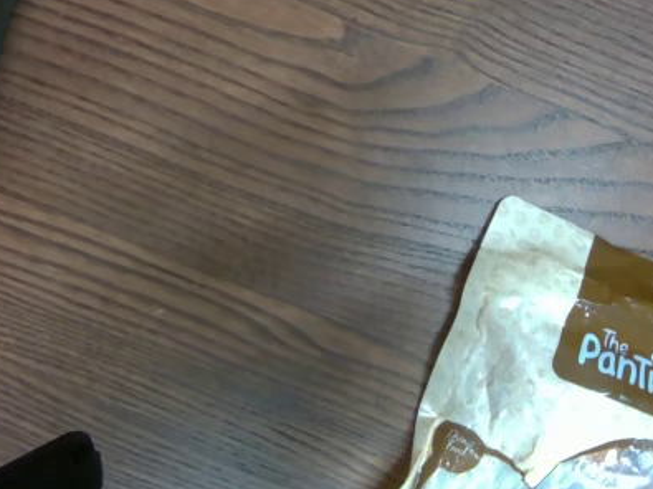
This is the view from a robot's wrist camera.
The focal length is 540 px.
Please estimate how far the snack pouch lies ahead of the gripper tips along its pointing axis. Give it in m. No need to be exact. Number only.

0.11

Compute the lateral displacement of the snack pouch from the center of the fingertips. Give it in m. No need to be exact.

right by 0.09

